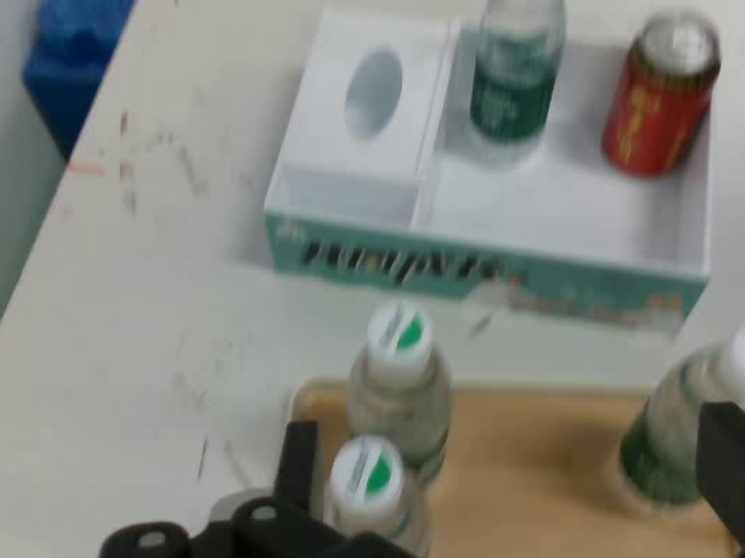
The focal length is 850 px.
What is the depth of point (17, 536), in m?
0.563
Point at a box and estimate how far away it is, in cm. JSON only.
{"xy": [385, 200], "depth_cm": 60.7}
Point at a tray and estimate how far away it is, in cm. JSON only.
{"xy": [527, 496], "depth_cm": 55.7}
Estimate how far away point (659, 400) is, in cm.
46.5
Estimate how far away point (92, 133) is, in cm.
71.6
